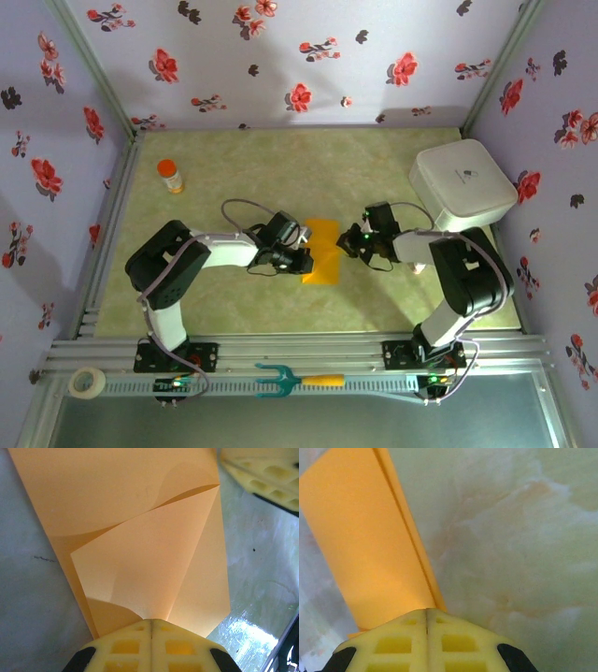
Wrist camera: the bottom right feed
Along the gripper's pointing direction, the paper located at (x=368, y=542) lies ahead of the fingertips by 1.5 in.
